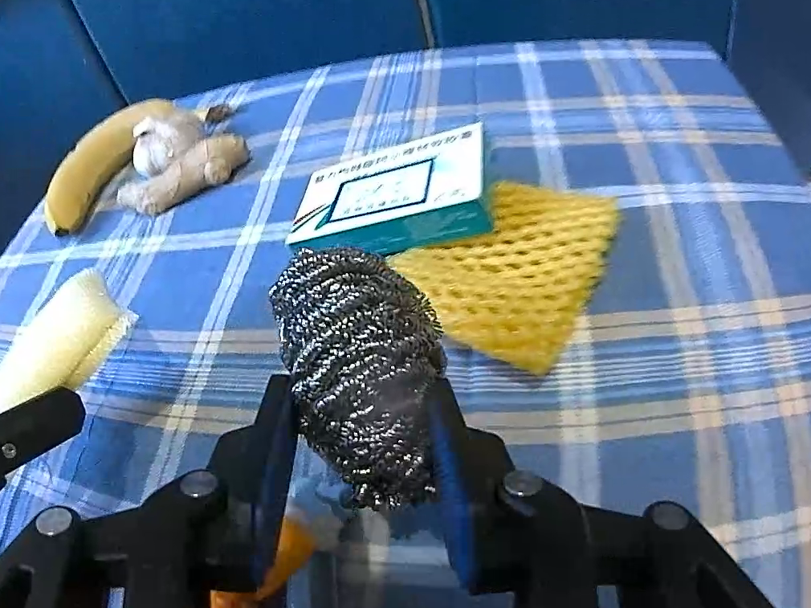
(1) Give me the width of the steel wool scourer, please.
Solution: About 0.038 metres
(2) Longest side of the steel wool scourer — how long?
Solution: About 0.067 metres
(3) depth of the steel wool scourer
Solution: About 0.112 metres
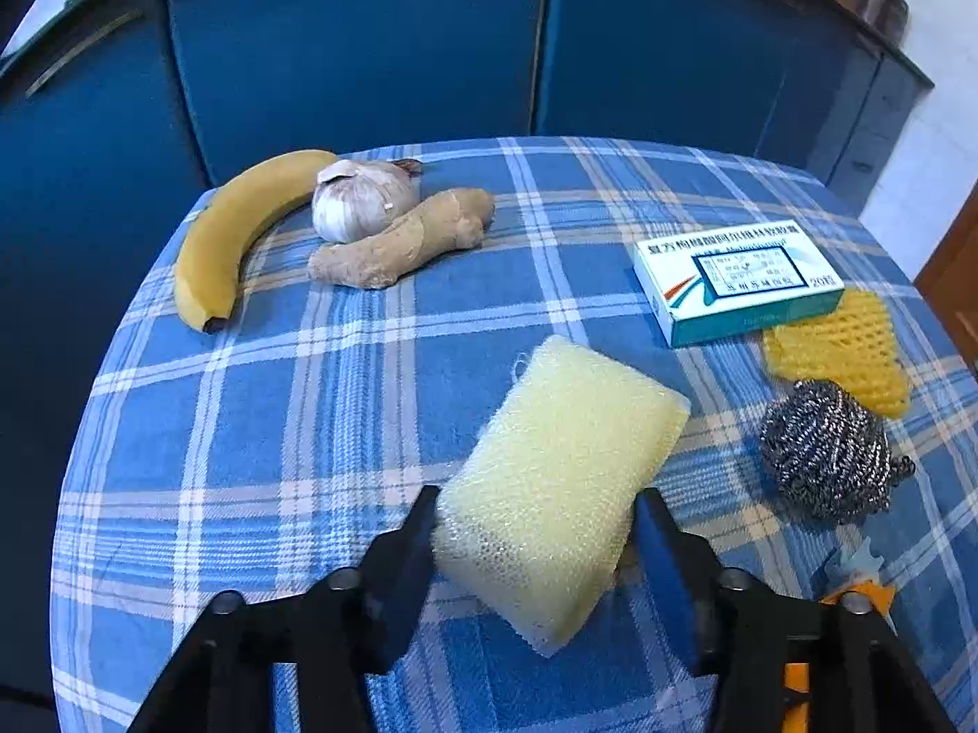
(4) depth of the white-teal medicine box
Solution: About 0.162 metres
